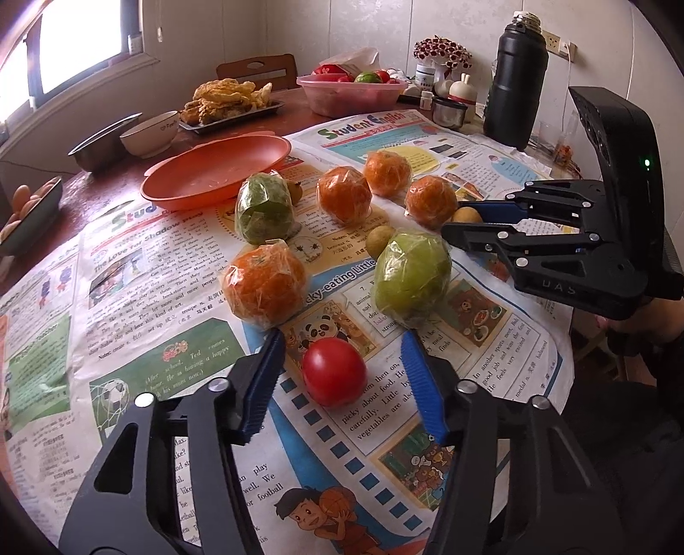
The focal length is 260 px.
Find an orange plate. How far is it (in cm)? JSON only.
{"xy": [205, 176], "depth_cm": 24.5}
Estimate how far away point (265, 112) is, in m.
0.429
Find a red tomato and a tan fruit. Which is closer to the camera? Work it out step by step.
Red tomato: pixel (333, 370), depth ≈ 9.4 cm
Tan fruit: pixel (378, 238), depth ≈ 15.7 cm
Compare the depths: 9.4 < 15.7
Answer: red tomato
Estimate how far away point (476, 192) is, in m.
0.242
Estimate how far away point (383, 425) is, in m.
0.100
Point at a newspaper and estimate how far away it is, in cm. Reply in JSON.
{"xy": [139, 316], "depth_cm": 12.7}
